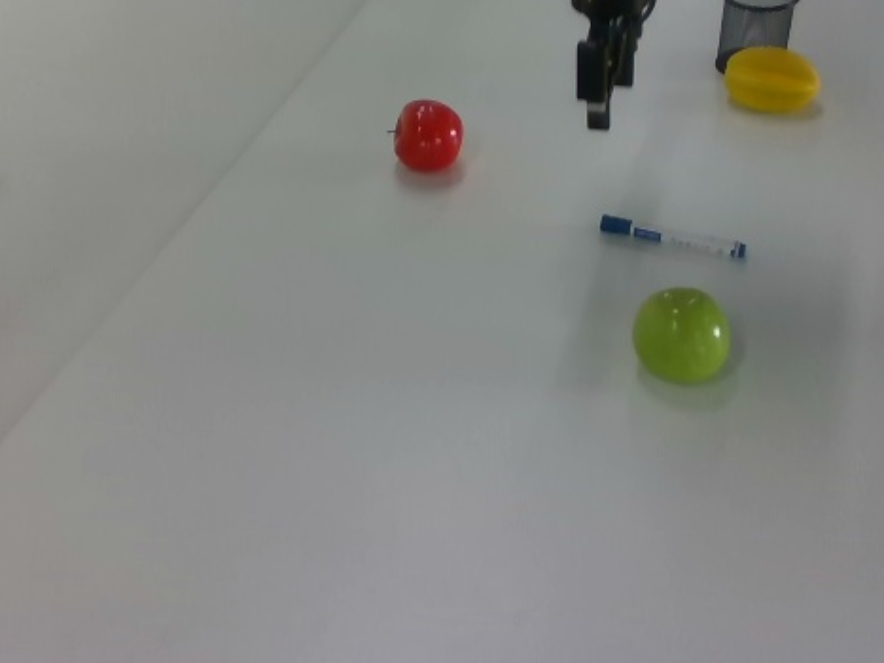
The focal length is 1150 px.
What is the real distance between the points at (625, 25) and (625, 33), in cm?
2.6
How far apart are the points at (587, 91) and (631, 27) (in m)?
0.083
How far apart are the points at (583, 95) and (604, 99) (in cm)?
2.0
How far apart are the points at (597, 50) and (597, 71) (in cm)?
2.0
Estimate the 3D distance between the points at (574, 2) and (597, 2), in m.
0.029
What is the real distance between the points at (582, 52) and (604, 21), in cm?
3.7
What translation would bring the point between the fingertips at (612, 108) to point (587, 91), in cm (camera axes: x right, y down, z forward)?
-3.8, -0.9, -7.5
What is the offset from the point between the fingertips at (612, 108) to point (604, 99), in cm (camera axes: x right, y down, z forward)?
-2.4, -0.1, -8.4
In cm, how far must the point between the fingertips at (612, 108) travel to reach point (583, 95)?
8.9
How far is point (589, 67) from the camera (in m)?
1.073
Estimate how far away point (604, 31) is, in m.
1.074
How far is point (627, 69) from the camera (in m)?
1.178
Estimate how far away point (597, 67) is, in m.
1.063
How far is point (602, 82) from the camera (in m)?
1.068
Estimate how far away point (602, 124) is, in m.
1.112
